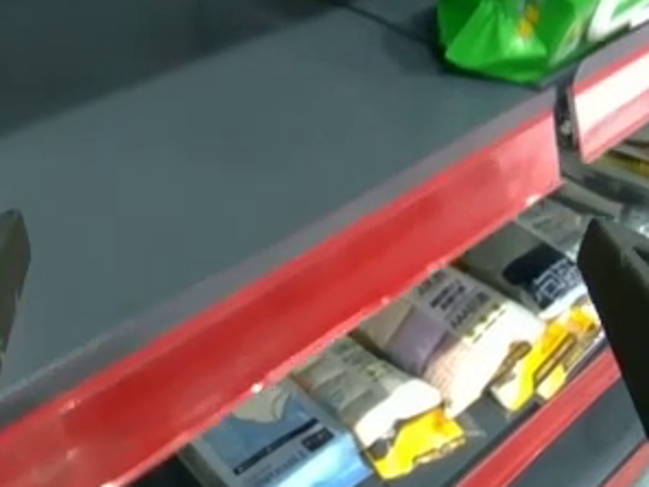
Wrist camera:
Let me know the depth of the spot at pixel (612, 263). 12.4 cm
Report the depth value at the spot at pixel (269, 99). 36.1 cm
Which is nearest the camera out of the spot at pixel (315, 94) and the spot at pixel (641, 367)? the spot at pixel (641, 367)
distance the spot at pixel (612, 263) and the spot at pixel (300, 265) 16.5 cm
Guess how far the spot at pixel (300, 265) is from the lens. 27.8 cm
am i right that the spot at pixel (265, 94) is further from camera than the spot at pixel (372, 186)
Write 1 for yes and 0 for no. 1
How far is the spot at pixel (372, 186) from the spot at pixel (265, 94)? 9.3 cm
